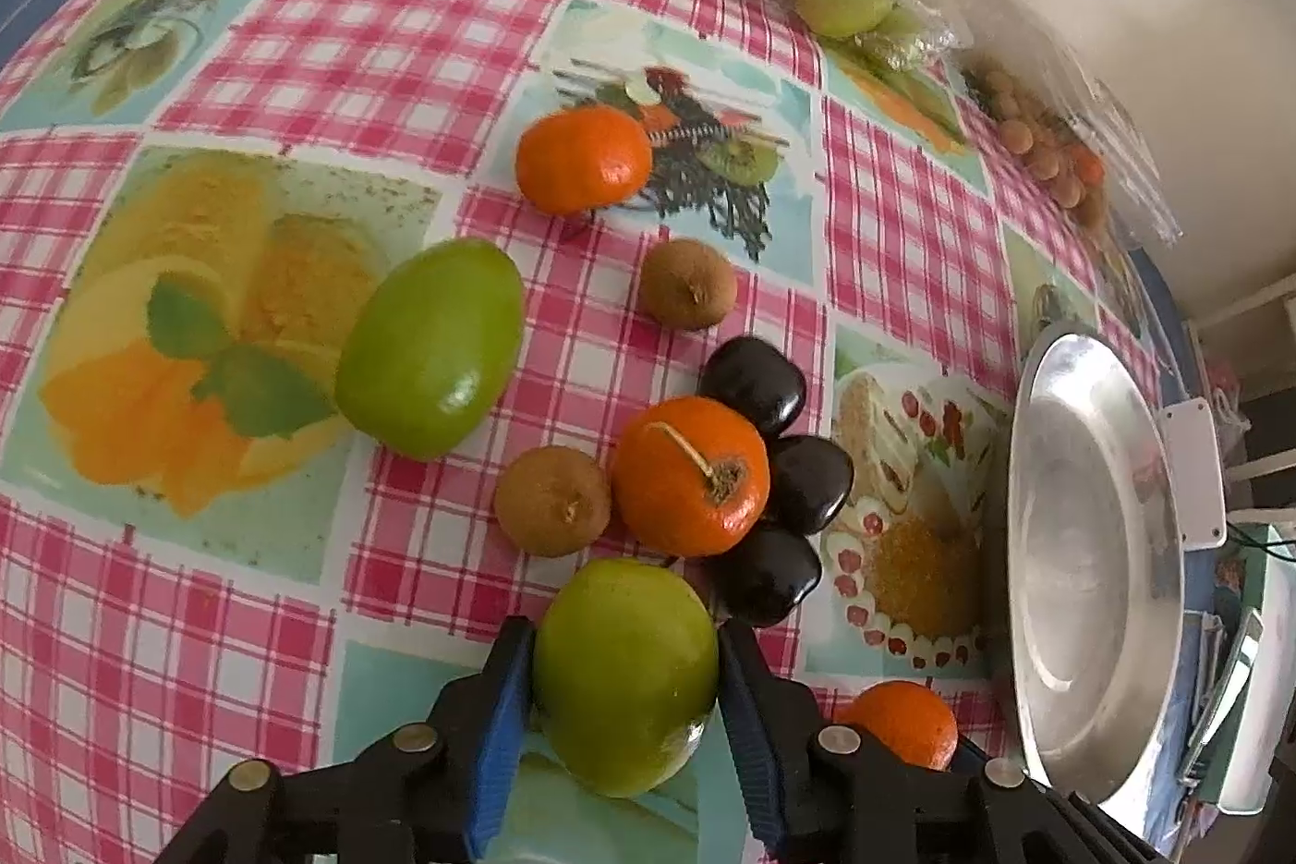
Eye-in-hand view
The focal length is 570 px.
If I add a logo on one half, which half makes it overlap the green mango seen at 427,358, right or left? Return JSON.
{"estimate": "left"}
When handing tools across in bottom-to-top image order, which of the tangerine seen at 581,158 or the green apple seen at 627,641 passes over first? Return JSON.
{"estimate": "the green apple"}
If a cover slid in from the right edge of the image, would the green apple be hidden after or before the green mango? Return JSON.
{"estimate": "before"}
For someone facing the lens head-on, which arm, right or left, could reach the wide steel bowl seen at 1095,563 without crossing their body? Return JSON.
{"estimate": "left"}
